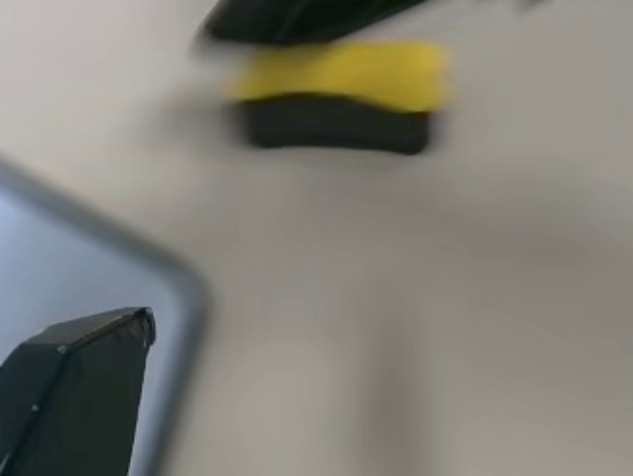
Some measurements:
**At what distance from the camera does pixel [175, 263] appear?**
Seen from the camera, pixel [175, 263] lies at a depth of 0.223 meters.

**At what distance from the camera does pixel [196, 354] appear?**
Seen from the camera, pixel [196, 354] lies at a depth of 0.204 meters.

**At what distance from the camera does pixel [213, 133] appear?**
Seen from the camera, pixel [213, 133] lies at a depth of 0.254 meters.

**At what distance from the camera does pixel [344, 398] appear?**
Seen from the camera, pixel [344, 398] lies at a depth of 0.194 meters.

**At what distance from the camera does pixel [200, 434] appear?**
Seen from the camera, pixel [200, 434] lies at a depth of 0.189 meters.

